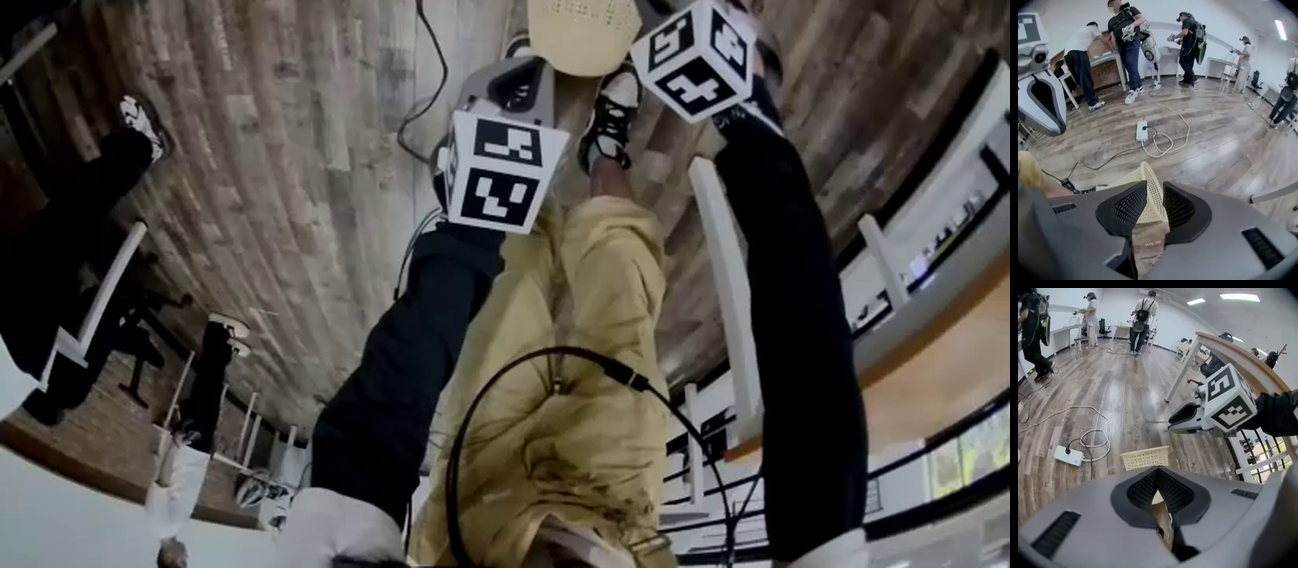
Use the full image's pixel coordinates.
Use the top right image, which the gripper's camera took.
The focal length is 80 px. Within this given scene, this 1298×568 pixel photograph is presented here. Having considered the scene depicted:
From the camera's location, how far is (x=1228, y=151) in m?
0.578

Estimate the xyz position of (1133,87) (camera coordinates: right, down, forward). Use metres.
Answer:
(-0.364, -0.800, 1.094)

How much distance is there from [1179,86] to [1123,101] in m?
1.094

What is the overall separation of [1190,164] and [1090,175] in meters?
0.760

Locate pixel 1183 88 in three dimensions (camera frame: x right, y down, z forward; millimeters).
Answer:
(475, -950, 1359)

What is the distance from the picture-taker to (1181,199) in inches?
2.67

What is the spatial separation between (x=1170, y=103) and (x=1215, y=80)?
8.117 ft

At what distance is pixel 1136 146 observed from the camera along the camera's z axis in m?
0.655

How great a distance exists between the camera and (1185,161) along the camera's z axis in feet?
1.838

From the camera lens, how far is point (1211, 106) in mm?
991

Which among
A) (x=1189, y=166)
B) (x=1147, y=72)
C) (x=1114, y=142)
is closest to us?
(x=1189, y=166)

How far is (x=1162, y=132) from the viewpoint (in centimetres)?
73.8

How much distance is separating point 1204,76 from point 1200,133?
2561mm

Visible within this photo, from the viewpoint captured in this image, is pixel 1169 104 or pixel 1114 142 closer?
pixel 1114 142

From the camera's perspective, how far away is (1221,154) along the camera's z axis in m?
0.569

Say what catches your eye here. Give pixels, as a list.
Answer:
- wastebasket (1154, 197)

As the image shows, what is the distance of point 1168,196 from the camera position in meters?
0.092

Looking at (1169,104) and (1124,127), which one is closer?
(1124,127)
